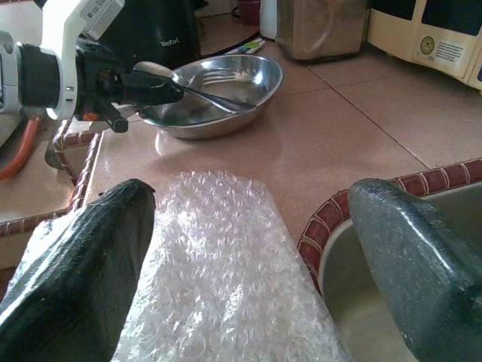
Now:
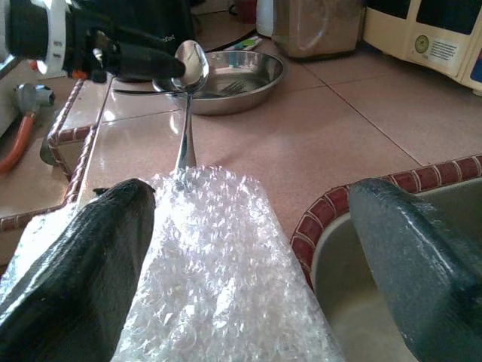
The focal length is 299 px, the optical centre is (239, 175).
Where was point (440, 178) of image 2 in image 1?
[448, 181]
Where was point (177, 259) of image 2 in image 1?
[184, 265]
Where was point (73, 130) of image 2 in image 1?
[78, 133]
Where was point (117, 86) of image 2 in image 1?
hidden
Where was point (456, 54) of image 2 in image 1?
[462, 55]
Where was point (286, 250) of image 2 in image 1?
[294, 254]
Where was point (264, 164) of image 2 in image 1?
[270, 167]
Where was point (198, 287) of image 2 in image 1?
[206, 293]
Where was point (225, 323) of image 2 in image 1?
[234, 330]
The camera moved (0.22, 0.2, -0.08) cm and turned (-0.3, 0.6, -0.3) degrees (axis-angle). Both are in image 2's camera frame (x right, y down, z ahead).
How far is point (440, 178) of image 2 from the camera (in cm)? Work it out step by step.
Match in image 1: (448, 181)
Lens distortion: small
With the camera's turn undone = (448, 181) rotated by (0.3, -0.6, 0.3) degrees = (443, 180)
Disparity in x = 443 − 440 = 3 px, too small to triangulate
Depth ≈ 24.4 cm
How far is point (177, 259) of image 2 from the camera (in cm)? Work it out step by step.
Match in image 1: (184, 265)
Lens distortion: small
With the camera's turn undone = (184, 265) rotated by (0.3, -0.6, 0.3) degrees = (180, 263)
Disparity in y = 263 − 259 = 4 px, too small to triangulate
Depth ≈ 16.1 cm
